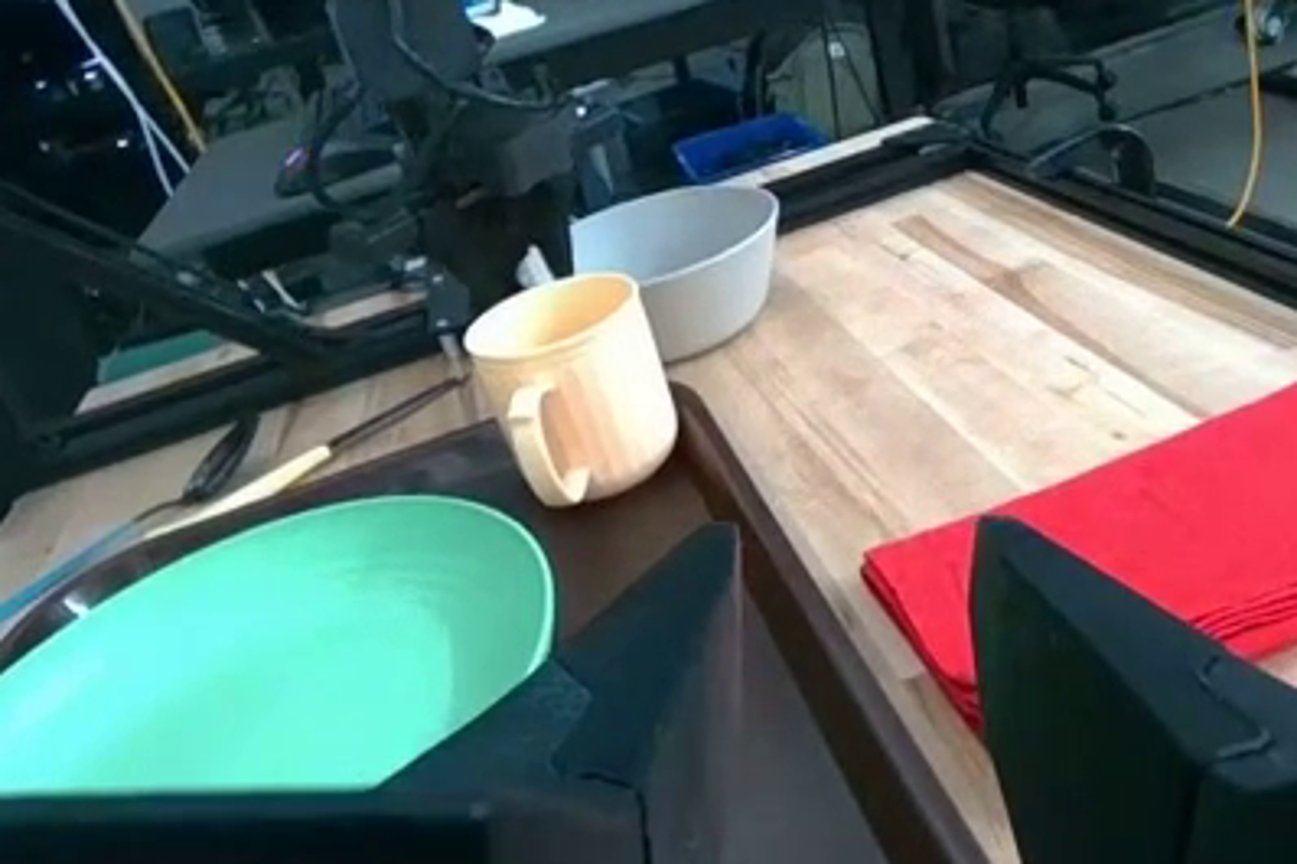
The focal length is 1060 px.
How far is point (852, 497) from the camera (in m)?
0.475
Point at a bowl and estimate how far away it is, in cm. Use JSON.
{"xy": [682, 236], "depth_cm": 73.0}
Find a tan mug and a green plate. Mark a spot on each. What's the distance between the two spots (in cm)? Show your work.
Tan mug: at (575, 396), depth ≈ 48.0 cm
Green plate: at (285, 666), depth ≈ 45.5 cm
Difference in the image plane ≈ 16.9 cm
Depth difference = 48.0 − 45.5 = 2.5 cm
Distance = √(difference in the image plane² + depth difference²) = √(16.9² + 2.5²) = 17.1 cm
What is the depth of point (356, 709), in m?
0.420
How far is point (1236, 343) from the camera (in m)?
0.510
